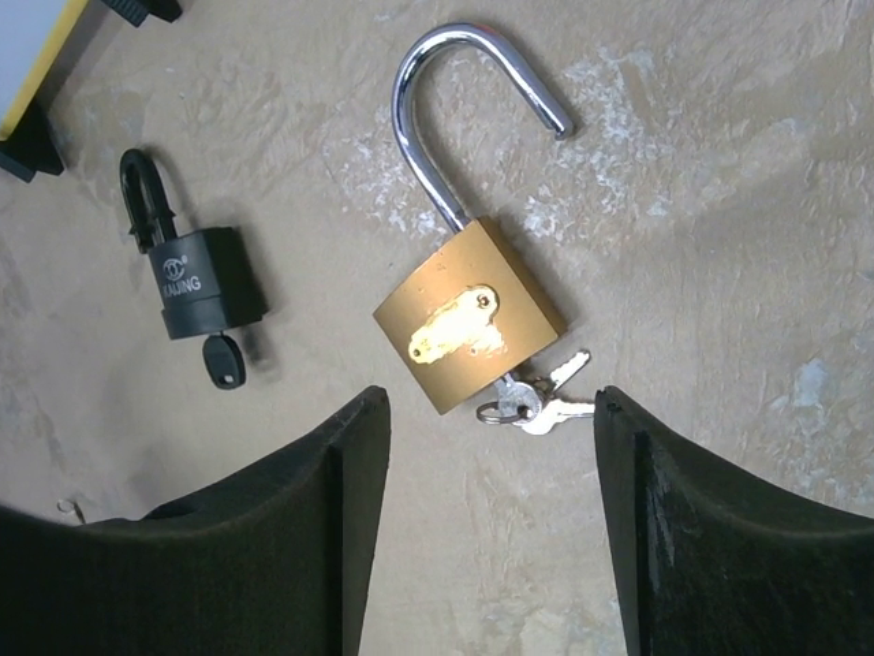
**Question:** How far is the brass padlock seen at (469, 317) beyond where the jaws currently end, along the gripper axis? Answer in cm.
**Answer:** 5.8

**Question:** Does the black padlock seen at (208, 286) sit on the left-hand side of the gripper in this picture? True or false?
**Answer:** True.

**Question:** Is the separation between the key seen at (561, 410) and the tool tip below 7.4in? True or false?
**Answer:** True.

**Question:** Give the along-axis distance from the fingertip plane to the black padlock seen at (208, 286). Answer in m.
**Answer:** 0.109

